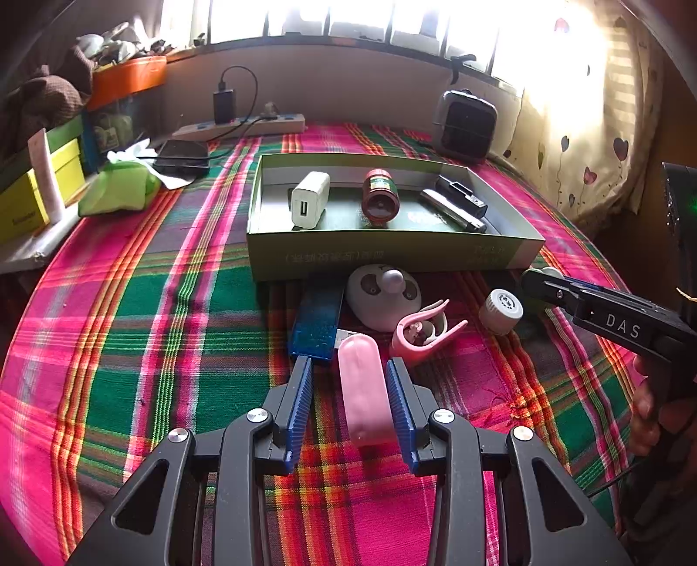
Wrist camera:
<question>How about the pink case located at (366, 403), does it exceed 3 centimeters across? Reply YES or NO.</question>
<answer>NO</answer>
